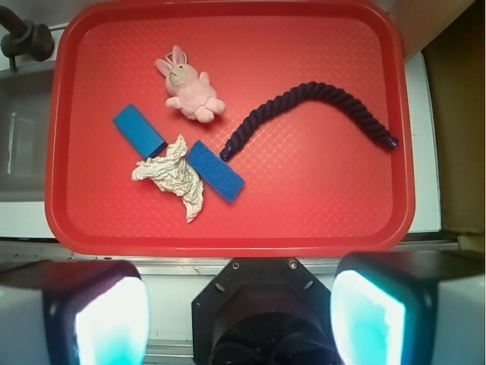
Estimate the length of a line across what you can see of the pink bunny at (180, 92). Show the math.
Real size: about 5.9 cm
Endpoints: (165, 104), (207, 73)
Size in the image = sqrt((207 - 165)^2 + (104 - 73)^2) = 52 px
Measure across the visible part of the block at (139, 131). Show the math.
Real size: about 3.2 cm
Endpoints: (129, 141), (150, 123)
Size in the image = sqrt((150 - 129)^2 + (141 - 123)^2) = 28 px
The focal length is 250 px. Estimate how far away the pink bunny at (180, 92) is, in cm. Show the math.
Depth = focal length * real size / size in the image = 250 * 5.9 / 52 = 28.4 cm
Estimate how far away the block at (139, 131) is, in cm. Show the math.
Depth = focal length * real size / size in the image = 250 * 3.2 / 28 = 28.6 cm
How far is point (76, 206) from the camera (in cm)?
29.7
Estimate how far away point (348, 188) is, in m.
0.289
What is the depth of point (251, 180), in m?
0.291
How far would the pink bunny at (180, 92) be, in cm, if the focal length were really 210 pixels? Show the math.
Depth = focal length * real size / size in the image = 210 * 5.9 / 52 = 23.8 cm
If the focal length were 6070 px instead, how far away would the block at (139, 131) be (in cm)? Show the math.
Depth = focal length * real size / size in the image = 6070 * 3.2 / 28 = 693.7 cm
